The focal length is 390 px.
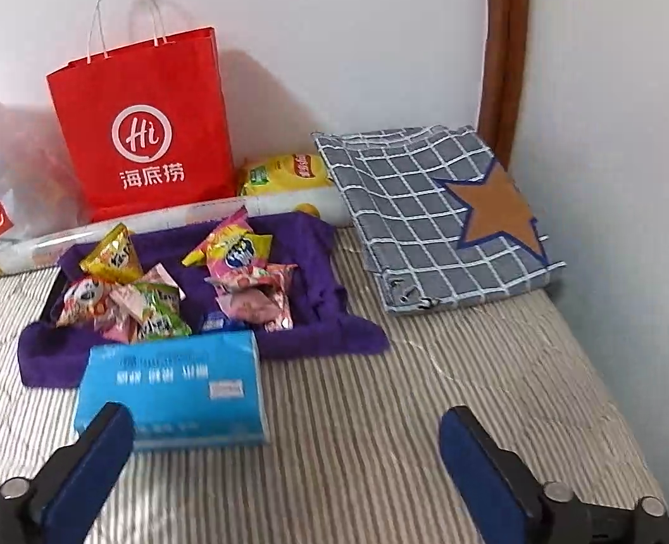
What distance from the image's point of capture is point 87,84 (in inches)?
15.05

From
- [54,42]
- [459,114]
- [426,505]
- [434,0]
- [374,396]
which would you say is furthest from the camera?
[459,114]

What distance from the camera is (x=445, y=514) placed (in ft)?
0.846

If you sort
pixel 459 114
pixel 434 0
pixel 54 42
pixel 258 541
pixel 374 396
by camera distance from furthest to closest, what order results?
pixel 459 114
pixel 434 0
pixel 54 42
pixel 374 396
pixel 258 541

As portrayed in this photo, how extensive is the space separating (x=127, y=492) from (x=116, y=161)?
0.422m

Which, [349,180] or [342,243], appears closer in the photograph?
[349,180]

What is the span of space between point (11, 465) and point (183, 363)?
22.2 cm

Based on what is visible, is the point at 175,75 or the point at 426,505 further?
the point at 175,75

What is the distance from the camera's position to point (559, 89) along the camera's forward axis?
1.603 feet

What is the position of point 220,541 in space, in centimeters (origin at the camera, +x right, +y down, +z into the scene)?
(-8.0, 20.2, 23.3)

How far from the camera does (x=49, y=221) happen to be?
46.7 cm

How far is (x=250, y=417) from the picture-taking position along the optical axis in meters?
0.265

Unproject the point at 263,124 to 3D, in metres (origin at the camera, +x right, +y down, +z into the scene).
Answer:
(-0.110, -0.243, 0.602)

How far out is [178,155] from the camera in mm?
481

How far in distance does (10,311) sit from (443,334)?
22.17 inches

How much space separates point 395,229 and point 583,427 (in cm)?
31.0

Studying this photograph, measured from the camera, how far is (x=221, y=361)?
0.969ft

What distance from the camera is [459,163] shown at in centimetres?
55.7

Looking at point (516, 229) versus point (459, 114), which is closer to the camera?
point (516, 229)

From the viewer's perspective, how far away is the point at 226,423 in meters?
0.264

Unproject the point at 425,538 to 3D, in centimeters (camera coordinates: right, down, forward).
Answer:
(7.6, 20.0, 24.3)

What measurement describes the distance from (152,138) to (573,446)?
605mm

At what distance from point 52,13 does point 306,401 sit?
0.646 m
